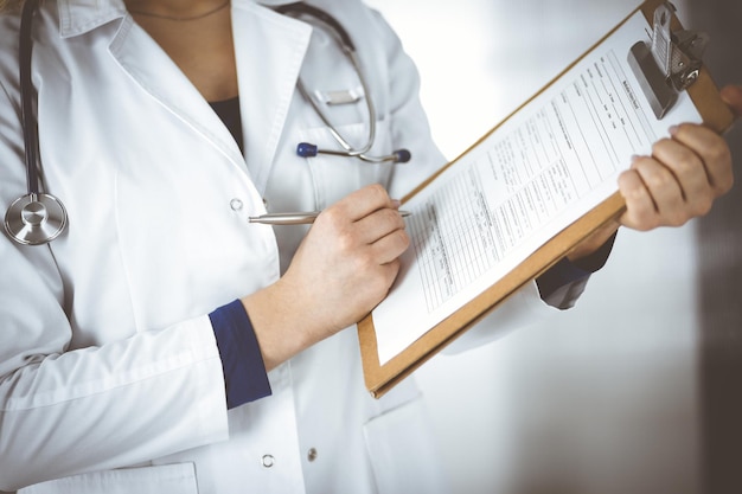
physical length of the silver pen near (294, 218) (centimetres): 12
